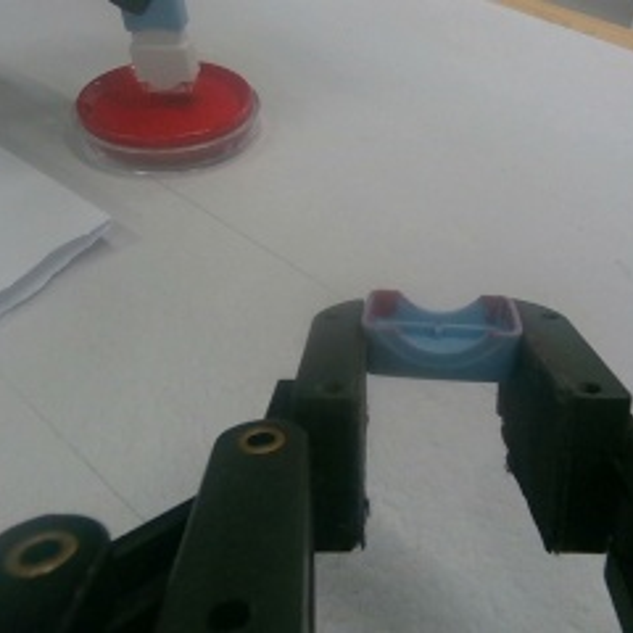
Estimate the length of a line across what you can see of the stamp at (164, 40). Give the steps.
True size ≈ 2.3 cm
Endpoints: (131, 47), (185, 36)
Apparent size = √((185 − 131)² + (47 − 36)²) = 55 px
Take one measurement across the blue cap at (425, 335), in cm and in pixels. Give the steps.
True size ≈ 2.2 cm
Endpoints: (364, 333), (517, 340)
Apparent size = √((517 − 364)² + (340 − 333)²) = 153 px
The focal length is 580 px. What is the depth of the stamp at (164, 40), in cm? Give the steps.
Depth = focal length × true size ÷ apparent size = 580 × 2.3 ÷ 55 = 24.3 cm
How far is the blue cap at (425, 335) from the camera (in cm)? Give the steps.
Depth = focal length × true size ÷ apparent size = 580 × 2.2 ÷ 153 = 8.3 cm
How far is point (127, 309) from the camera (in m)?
0.19
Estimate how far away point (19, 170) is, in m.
0.22
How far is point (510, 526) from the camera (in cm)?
14.8
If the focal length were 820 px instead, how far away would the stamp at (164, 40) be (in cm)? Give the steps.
Depth = focal length × true size ÷ apparent size = 820 × 2.3 ÷ 55 = 34.3 cm
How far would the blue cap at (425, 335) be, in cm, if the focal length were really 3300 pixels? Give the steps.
Depth = focal length × true size ÷ apparent size = 3300 × 2.2 ÷ 153 = 47.5 cm
